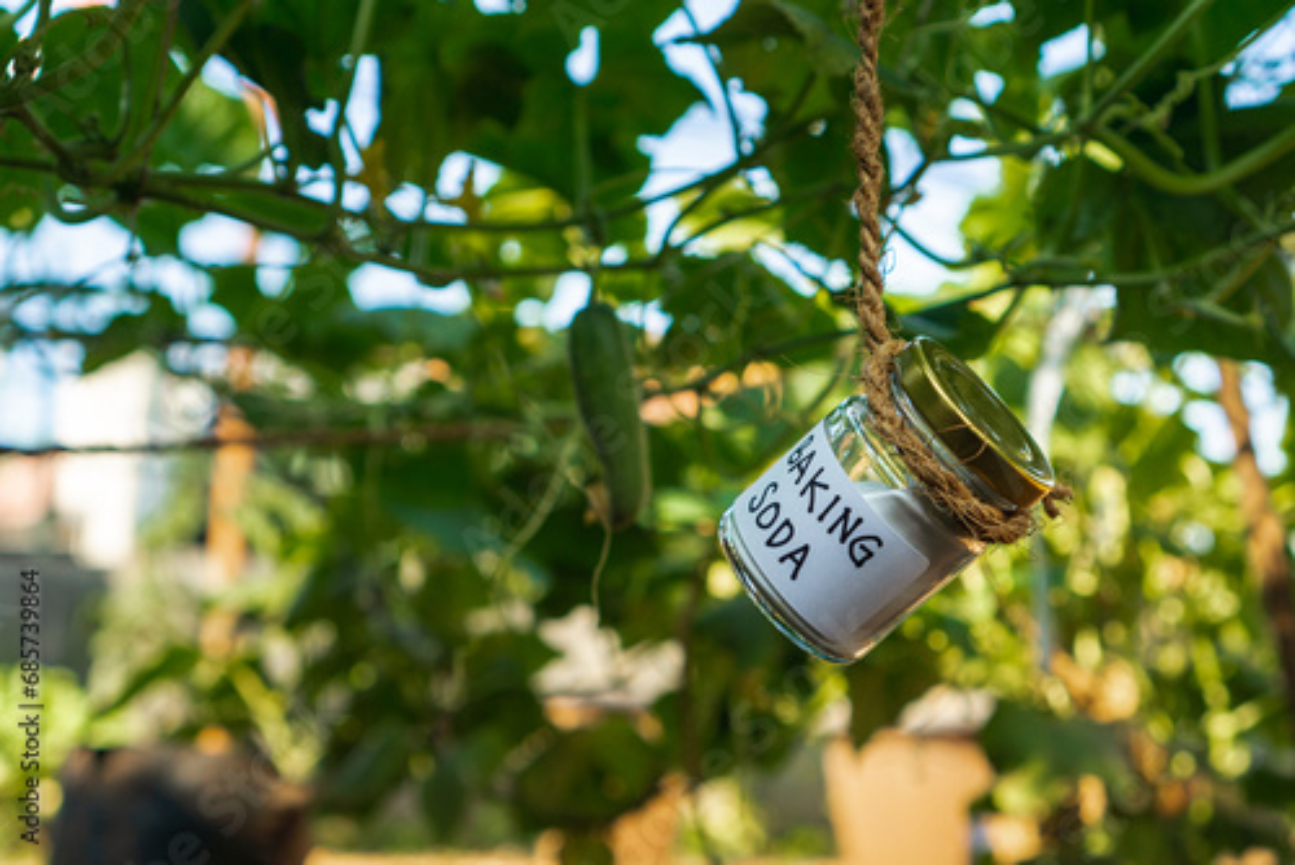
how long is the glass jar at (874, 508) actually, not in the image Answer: 90 mm.
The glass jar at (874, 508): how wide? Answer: 57 mm.
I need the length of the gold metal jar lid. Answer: 55 mm.
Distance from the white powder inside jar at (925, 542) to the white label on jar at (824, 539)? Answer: 28 mm.
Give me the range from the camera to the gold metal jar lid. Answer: 531 mm.
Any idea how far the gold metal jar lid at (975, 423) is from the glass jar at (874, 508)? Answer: 39 mm.
